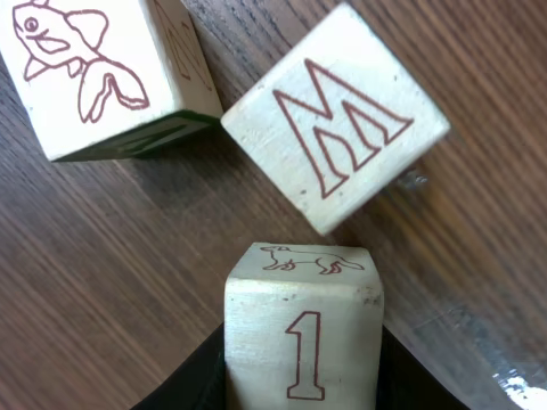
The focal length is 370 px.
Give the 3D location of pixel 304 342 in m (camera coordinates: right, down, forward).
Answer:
(0.006, 0.027, 0.073)

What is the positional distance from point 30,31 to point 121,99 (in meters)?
0.021

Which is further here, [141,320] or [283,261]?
[141,320]

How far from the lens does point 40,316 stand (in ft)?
0.378

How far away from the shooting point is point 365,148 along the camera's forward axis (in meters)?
0.064

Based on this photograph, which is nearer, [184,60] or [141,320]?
[184,60]

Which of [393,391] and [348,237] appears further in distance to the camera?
[348,237]

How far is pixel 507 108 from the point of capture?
8.7cm

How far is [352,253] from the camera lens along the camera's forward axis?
0.092 m

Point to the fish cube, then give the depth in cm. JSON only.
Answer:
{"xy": [91, 74], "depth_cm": 6.9}

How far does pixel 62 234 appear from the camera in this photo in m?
0.110

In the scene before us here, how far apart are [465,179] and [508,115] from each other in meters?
0.019

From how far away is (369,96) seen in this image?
0.206ft

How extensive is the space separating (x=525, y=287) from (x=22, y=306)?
0.144m

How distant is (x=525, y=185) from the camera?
8.9 centimetres

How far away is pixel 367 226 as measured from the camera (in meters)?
0.096

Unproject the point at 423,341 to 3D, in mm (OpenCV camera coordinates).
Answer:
(41, 38, 99)

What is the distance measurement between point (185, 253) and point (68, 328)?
44 millimetres
